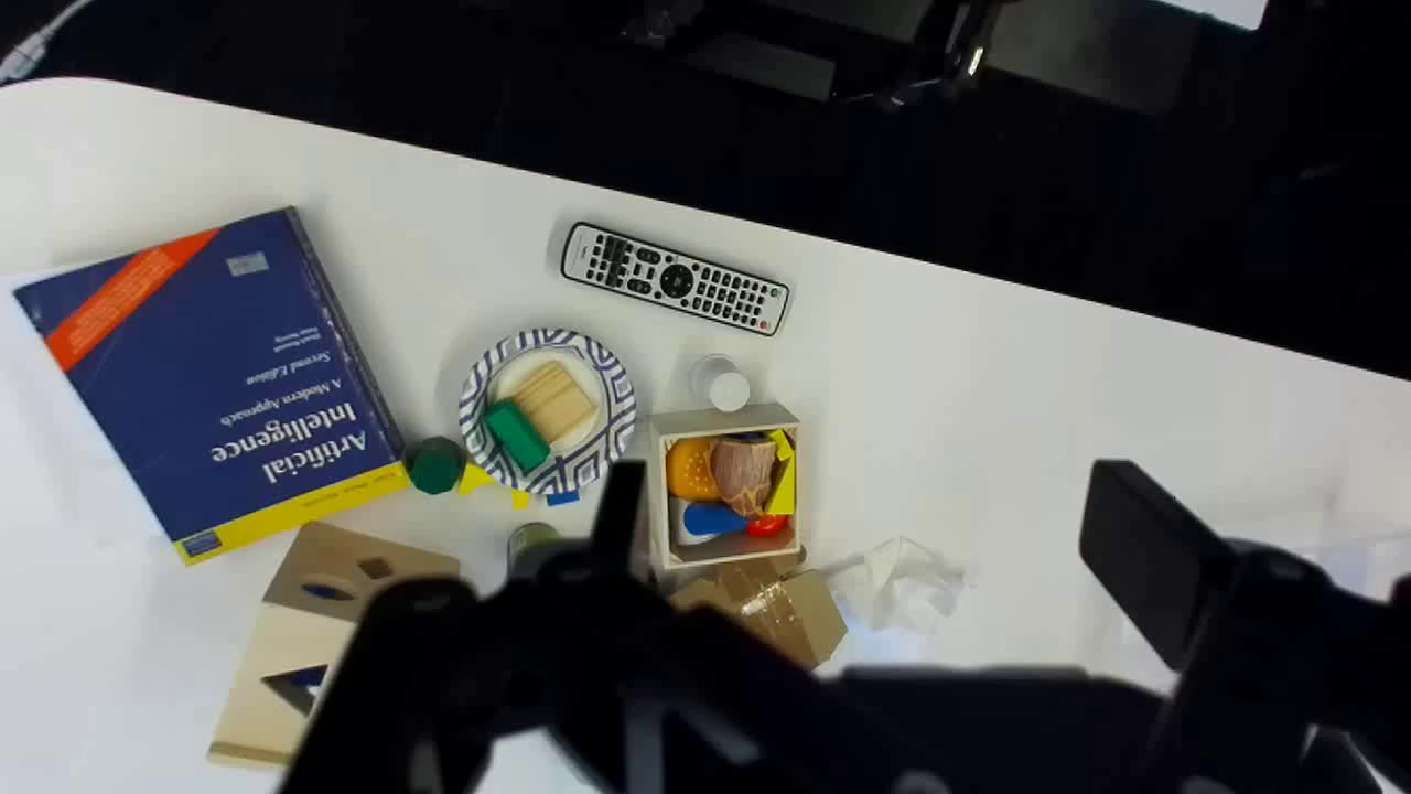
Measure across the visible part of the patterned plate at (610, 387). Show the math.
Real span ≈ 15.5 cm
Edges: (485, 472), (607, 347)
Apparent span = √((607 - 485)² + (472 - 347)²) = 175 px
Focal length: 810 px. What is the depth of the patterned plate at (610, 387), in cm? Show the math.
Depth = focal length × real span / apparent span = 810 × 15.5 / 175 = 71.7 cm
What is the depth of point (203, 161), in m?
0.622
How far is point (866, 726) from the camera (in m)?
0.077
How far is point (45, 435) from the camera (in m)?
0.646
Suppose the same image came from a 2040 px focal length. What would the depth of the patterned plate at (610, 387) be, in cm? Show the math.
Depth = focal length × real span / apparent span = 2040 × 15.5 / 175 = 180.7 cm
